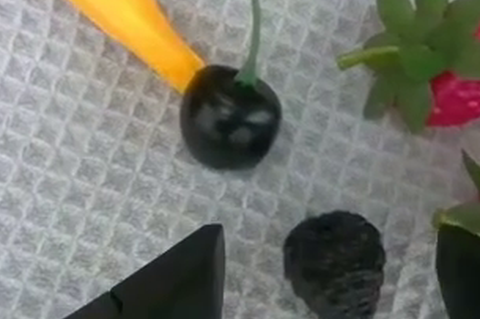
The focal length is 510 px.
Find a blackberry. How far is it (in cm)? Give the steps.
Location: (334, 267)
Edges: (284, 270), (383, 270)
Size in pixels = 383 − 284 = 99 px
Real size ≈ 2.2 cm
Distance from the camera = focal length × real size ÷ size in pixels = 510 × 2.2 ÷ 99 = 11.3 cm
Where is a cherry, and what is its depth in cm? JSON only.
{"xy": [230, 118], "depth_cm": 11.6}
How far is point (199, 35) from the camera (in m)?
0.13
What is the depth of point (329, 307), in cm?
11.2
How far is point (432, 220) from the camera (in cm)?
12.8
